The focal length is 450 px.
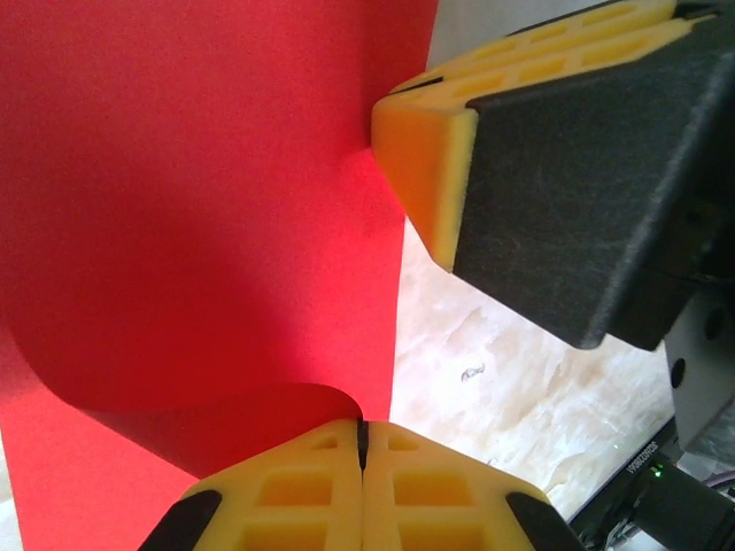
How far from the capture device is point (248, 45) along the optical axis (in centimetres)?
9.2

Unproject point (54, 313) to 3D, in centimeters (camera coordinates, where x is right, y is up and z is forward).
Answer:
(-6.1, -0.7, 9.0)

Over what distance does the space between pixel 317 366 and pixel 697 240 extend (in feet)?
0.32

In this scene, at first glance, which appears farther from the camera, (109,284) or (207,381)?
(207,381)

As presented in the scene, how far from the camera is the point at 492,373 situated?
19.6 cm

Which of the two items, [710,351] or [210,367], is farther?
[210,367]

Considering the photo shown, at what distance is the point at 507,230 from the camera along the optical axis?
0.282 ft

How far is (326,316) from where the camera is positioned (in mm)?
131

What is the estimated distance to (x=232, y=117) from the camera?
0.10m

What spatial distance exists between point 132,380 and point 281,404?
4.3 cm

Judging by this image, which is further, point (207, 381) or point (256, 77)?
point (207, 381)

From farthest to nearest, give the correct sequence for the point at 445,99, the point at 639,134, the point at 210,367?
the point at 210,367 > the point at 445,99 > the point at 639,134

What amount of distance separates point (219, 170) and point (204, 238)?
16 mm

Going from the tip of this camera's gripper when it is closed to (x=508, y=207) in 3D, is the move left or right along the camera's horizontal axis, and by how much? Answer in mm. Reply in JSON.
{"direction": "right", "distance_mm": 26}

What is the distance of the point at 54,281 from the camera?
0.09 metres

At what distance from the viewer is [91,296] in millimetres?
93

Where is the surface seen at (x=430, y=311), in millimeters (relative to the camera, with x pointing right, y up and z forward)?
(24, -11, 157)

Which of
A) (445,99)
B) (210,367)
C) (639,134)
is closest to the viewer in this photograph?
(639,134)

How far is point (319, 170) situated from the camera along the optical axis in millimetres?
112

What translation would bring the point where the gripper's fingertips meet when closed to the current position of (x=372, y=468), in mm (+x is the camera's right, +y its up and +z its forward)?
(1, 5, -24)

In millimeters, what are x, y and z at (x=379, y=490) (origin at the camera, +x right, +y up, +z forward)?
(3, -30, 64)

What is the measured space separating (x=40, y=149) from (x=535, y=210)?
89 mm

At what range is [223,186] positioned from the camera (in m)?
0.10

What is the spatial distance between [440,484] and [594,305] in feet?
0.15

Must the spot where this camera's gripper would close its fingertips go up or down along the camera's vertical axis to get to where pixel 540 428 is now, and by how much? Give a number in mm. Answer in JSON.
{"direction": "down", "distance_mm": 48}

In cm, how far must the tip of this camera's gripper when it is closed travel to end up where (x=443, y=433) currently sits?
10.9

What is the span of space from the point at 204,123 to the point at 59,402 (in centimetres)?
6.7
